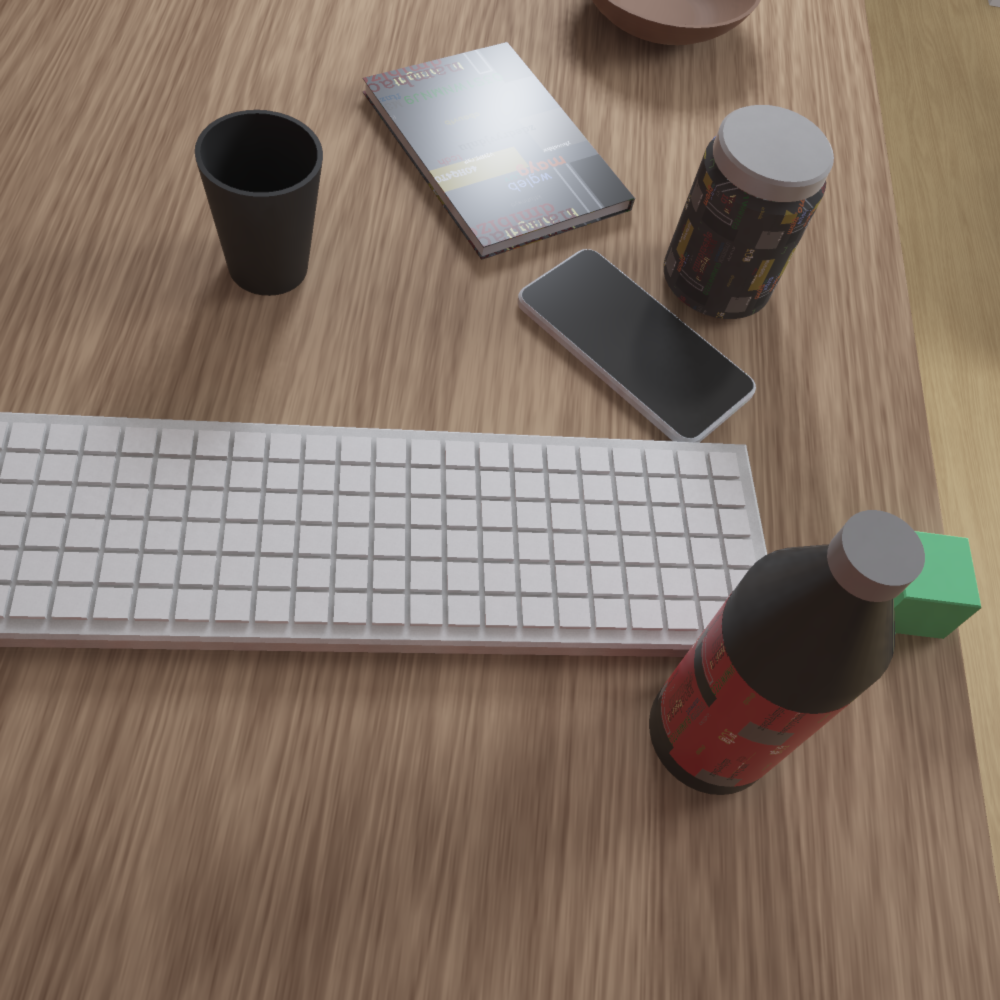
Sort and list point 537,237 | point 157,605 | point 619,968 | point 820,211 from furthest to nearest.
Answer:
1. point 820,211
2. point 537,237
3. point 157,605
4. point 619,968

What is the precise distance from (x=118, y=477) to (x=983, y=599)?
4.299 ft

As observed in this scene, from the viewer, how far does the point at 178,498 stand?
1.777 feet

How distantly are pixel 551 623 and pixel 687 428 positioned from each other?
0.161 meters

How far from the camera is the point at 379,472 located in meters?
0.566

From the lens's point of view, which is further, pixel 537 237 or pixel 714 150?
pixel 537 237

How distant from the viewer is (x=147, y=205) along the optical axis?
2.181 feet

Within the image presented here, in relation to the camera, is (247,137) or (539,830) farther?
(247,137)

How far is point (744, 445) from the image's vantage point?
0.613m

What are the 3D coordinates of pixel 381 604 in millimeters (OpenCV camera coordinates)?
(-59, 52, 526)

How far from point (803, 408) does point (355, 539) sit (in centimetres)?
29.5

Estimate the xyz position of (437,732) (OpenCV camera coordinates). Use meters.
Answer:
(-0.031, 0.114, 0.514)

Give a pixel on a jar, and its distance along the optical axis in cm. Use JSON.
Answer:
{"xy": [747, 210], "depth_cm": 59.8}

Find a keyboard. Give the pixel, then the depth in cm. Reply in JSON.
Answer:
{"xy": [364, 538], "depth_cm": 54.4}

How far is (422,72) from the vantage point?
2.457 feet

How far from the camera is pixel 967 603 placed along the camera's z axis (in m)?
0.544

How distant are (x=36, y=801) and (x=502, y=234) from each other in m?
0.425

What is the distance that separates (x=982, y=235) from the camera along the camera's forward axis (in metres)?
1.900

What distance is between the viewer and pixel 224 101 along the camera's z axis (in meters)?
0.723
